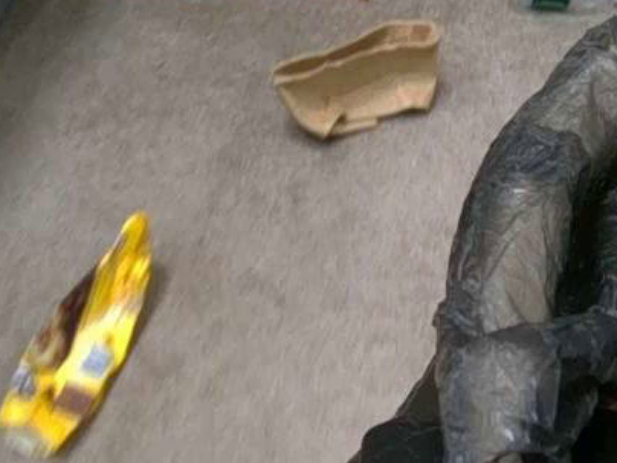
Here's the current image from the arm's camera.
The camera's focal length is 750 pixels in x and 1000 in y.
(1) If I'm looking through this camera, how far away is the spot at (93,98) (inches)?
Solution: 39.4 in
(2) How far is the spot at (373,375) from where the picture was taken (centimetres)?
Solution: 68.5 cm
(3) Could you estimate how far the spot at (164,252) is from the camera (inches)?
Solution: 31.9 in
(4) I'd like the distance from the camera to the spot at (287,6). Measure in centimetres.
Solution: 112.0 cm
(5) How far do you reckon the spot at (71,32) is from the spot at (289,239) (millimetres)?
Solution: 465 mm
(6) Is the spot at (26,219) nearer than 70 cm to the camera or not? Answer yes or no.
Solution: no
